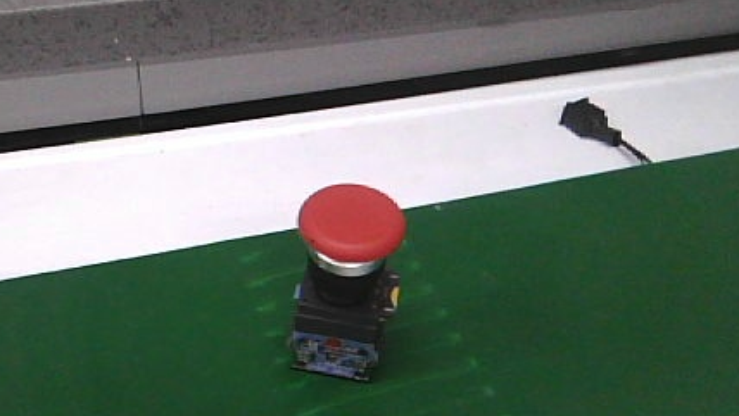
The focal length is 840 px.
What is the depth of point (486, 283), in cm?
37.8
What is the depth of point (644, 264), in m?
0.38
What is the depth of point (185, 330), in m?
0.36
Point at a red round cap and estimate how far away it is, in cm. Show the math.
Location: (349, 221)
Opposite edges: (299, 223), (404, 223)
Size in pixels = 404 − 299 = 105 px
Physical size ≈ 3.6 cm
Depth = focal length × physical size ÷ size in pixels = 840 × 3.6 ÷ 105 = 28.8 cm
